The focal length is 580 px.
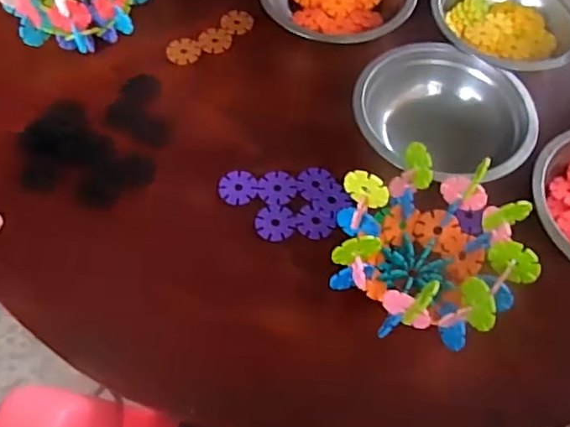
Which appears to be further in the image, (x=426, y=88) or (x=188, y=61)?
(x=188, y=61)

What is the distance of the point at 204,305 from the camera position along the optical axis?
1.399ft

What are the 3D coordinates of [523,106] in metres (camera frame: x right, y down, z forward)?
(0.196, -0.089, 0.474)

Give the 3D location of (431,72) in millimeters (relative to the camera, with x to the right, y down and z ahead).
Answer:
(120, -116, 473)

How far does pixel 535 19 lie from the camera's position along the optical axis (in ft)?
1.81

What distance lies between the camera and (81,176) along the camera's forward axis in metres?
0.48

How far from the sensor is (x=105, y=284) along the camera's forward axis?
0.44 m

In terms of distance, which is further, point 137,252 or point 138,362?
point 137,252

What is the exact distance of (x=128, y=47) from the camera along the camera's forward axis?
0.54 metres

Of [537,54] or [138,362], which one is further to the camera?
[537,54]

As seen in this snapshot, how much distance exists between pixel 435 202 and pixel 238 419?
0.677ft

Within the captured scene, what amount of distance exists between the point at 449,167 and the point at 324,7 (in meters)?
0.20

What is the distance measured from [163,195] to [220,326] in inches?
4.85

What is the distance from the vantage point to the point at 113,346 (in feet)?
1.35

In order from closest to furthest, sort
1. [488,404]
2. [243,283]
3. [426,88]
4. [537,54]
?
[488,404], [243,283], [426,88], [537,54]

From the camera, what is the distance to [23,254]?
441mm

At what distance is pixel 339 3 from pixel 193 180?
0.23 metres

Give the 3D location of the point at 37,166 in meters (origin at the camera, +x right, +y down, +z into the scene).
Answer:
(-0.204, -0.039, 0.475)

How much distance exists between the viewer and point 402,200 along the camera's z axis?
0.42m

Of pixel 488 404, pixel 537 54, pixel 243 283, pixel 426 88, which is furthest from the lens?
pixel 537 54

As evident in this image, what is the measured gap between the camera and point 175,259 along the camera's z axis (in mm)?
447

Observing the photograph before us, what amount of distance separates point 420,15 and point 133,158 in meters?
0.29

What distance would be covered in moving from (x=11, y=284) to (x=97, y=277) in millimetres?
61
